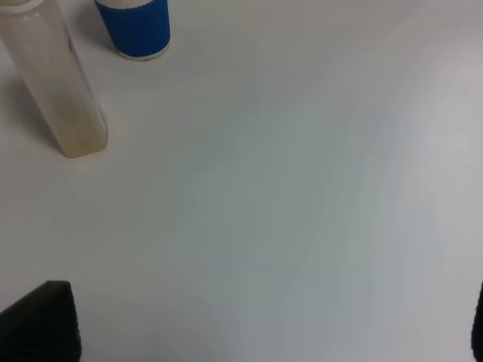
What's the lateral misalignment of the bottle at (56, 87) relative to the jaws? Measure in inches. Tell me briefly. 5.9 inches left.
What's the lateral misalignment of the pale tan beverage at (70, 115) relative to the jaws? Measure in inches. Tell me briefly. 5.9 inches left.
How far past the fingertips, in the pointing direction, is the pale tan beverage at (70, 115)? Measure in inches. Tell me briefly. 11.1 inches forward.
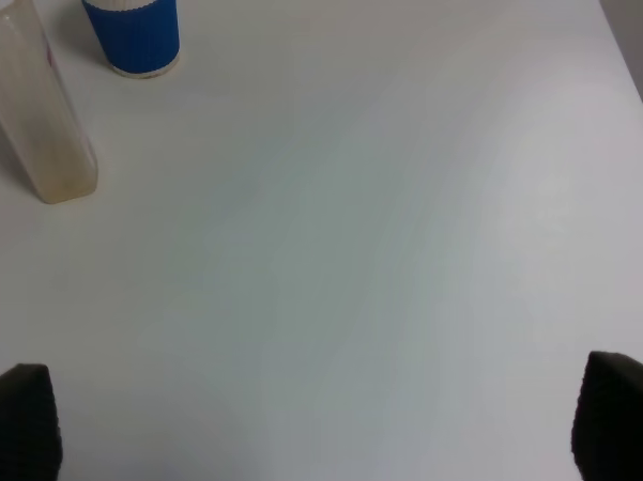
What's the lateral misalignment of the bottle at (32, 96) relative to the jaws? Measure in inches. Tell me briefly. 5.8 inches left.
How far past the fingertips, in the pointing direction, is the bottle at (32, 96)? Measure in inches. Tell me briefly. 10.2 inches forward.
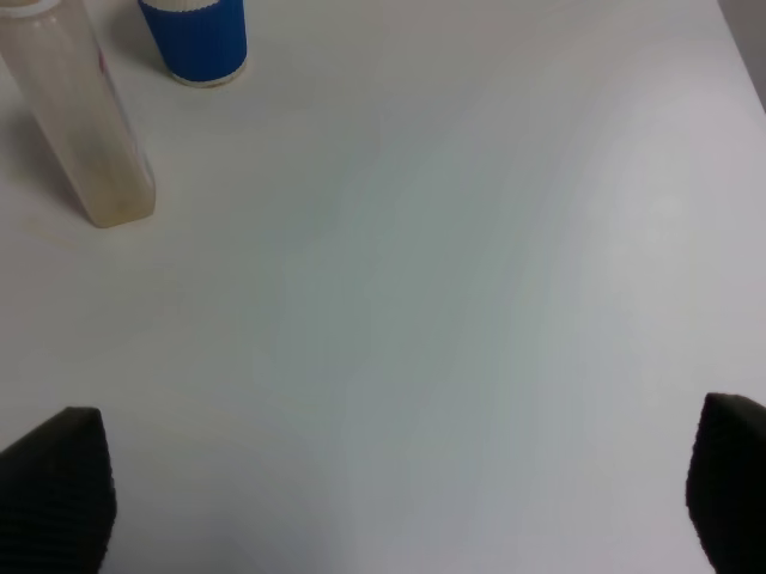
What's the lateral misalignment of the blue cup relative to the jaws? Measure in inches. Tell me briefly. 4.7 inches left.
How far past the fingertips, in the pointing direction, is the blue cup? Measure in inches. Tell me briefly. 15.3 inches forward.
